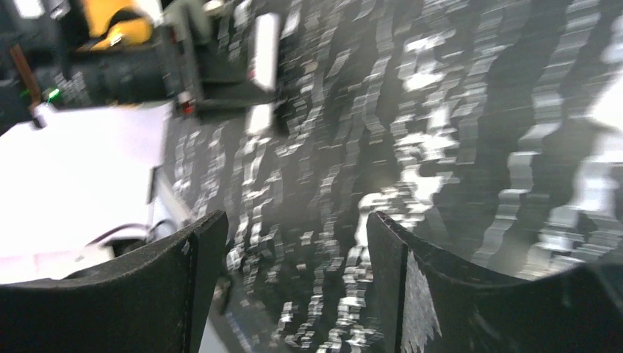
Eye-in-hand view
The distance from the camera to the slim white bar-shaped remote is 36.2 cm.
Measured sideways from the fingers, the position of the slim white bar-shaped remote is 4.5 cm left.
